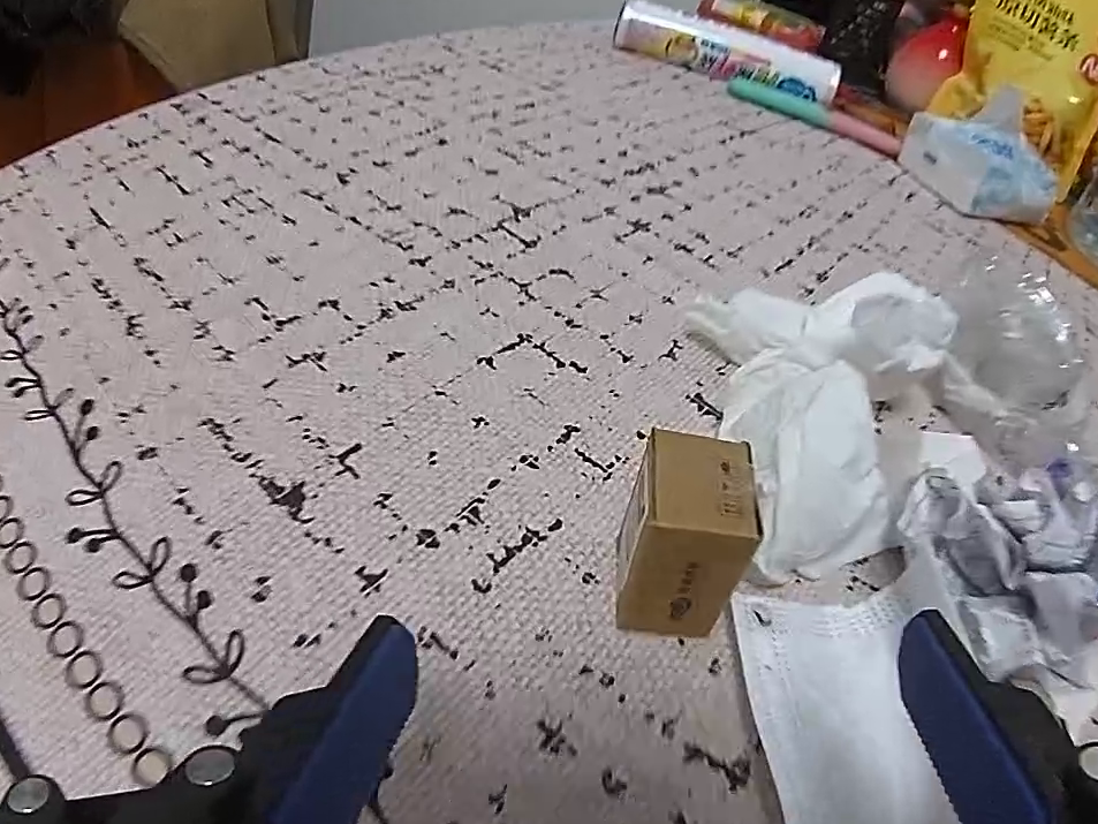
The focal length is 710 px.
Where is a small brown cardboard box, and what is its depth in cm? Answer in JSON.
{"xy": [689, 530], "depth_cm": 15.6}
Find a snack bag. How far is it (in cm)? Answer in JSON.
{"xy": [1054, 25], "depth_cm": 55.7}
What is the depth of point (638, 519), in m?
0.165
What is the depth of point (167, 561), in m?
0.155
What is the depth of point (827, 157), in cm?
50.7
